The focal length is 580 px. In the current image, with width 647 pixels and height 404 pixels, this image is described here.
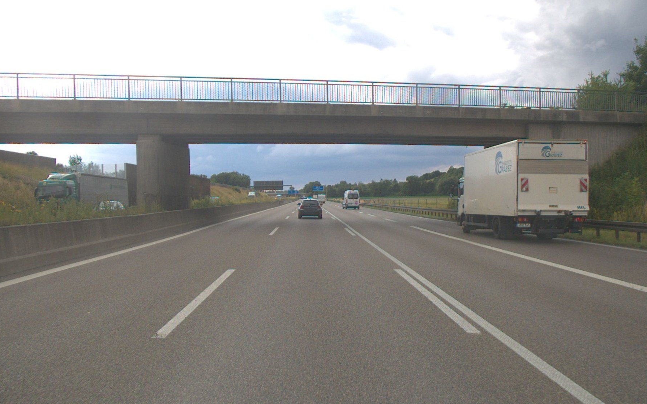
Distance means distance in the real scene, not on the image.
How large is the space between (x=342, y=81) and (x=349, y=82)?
42cm

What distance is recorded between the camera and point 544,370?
5230mm

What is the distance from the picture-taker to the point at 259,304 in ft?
27.5

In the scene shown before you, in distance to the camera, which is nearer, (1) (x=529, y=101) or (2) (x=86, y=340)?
(2) (x=86, y=340)

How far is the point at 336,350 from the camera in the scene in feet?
19.2

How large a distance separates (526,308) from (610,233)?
60.7ft

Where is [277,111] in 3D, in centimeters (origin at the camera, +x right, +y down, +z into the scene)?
(-237, -447, 3006)

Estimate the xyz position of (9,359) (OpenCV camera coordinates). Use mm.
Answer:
(-2989, 1429, 5579)

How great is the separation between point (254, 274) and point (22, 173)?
70.4m

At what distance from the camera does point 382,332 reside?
6604 mm

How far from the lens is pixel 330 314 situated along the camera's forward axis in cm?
761

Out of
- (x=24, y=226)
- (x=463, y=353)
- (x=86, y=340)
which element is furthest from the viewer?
(x=24, y=226)

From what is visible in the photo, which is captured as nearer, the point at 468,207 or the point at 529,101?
the point at 468,207

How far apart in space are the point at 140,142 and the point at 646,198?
2797 centimetres

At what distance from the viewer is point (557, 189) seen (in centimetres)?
1931

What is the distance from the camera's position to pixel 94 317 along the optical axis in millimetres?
7468

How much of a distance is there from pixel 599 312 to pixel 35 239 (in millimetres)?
11187

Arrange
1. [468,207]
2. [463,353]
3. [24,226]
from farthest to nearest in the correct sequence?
[468,207] > [24,226] > [463,353]

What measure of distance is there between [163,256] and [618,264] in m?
11.3

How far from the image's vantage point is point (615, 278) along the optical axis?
1107cm

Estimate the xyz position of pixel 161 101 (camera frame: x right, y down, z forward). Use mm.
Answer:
(-8004, -4727, 28787)

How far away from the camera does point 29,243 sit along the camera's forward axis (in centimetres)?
1253
